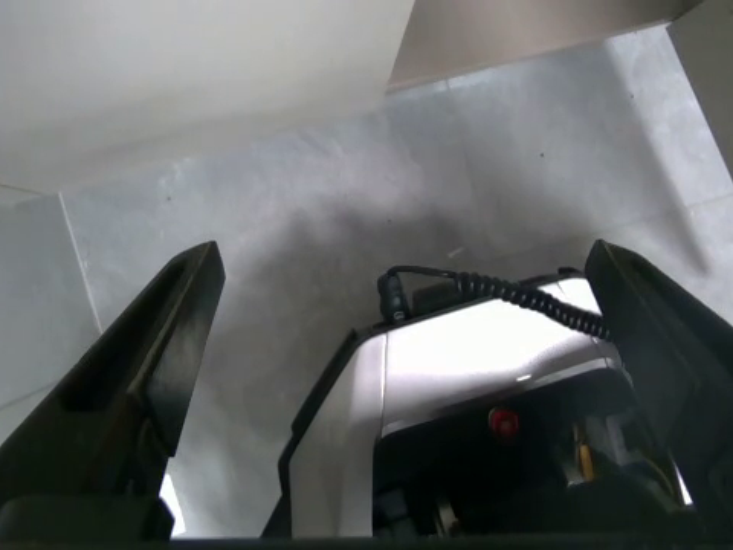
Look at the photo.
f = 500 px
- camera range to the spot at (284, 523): 0.494 m
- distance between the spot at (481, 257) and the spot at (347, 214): 0.201 m
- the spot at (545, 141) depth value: 0.704 m
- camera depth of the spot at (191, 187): 0.644 m
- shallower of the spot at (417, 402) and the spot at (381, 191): the spot at (417, 402)
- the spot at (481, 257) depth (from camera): 0.713 m
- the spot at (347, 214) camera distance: 0.676 m
